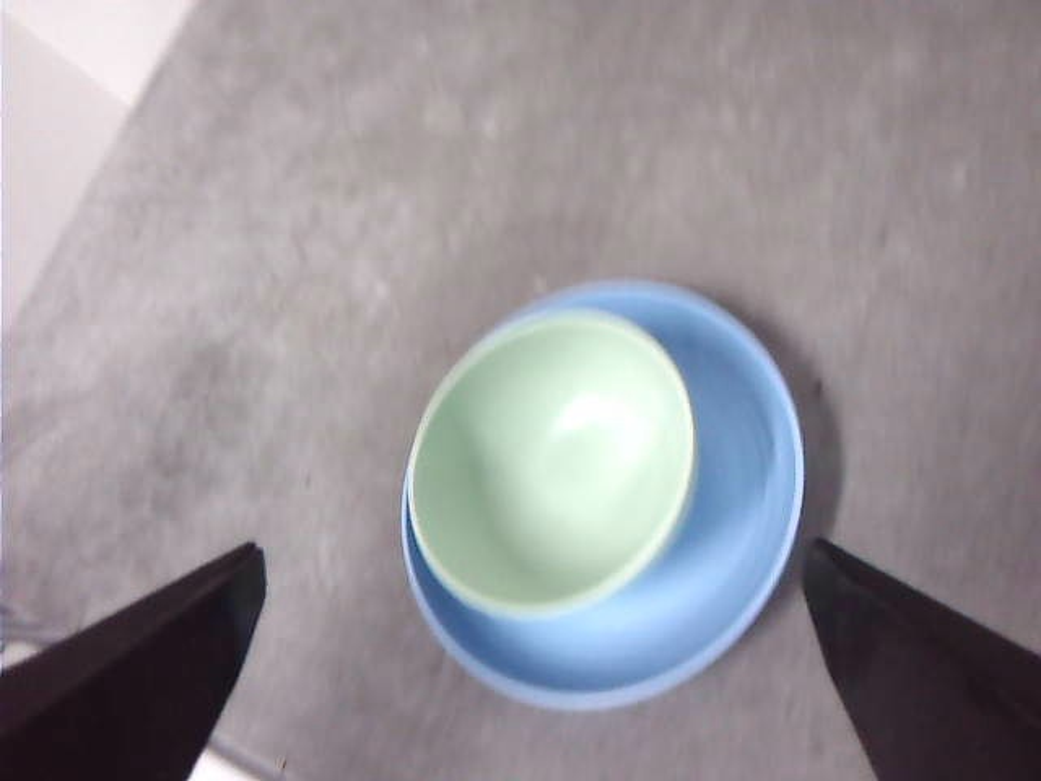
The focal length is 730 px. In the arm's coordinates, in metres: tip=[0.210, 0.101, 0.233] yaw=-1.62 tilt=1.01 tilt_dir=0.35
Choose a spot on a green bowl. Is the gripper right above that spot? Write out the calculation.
Green bowl: at (550, 464)
Spot straight below the gripper: (816, 708)
Error right in the picture ≈ -0.106 m
Error up in the picture ≈ 0.117 m
Picture right, in the arm's axes = (cos(yaw), sin(yaw)) = (cos(-1.62), sin(-1.62)) = (-0.049, -0.999)
Picture up, in the arm's axes = (-sin(yaw), cos(yaw)) = (0.999, -0.049)
Move = error right × picture right + error up × picture up = -0.106 × (-0.049, -0.999) + 0.117 × (0.999, -0.049) = (0.122, 0.100) m
Target = tip + move = (0.210, 0.101) + (0.122, 0.100) = (0.332, 0.201) m
Length of the move = √(0.122² + 0.100²) = 0.158 m
Lined up (within 0.02 m)? 0.158 ≥ 0.02, so no
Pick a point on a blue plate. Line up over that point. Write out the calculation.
Blue plate: at (623, 650)
Spot straight below the gripper: (816, 708)
Error right in the picture ≈ -0.073 m
Error up in the picture ≈ 0.025 m
Picture right, in the arm's axes = (cos(yaw), sin(yaw)) = (cos(-1.62), sin(-1.62)) = (-0.049, -0.999)
Picture up, in the arm's axes = (-sin(yaw), cos(yaw)) = (0.999, -0.049)
Move = error right × picture right + error up × picture up = -0.073 × (-0.049, -0.999) + 0.025 × (0.999, -0.049) = (0.029, 0.072) m
Target = tip + move = (0.210, 0.101) + (0.029, 0.072) = (0.239, 0.173) m
Length of the move = √(0.029² + 0.072²) = 0.078 m
Lined up before the move (within 0.02 m)? 0.078 ≥ 0.02, so no
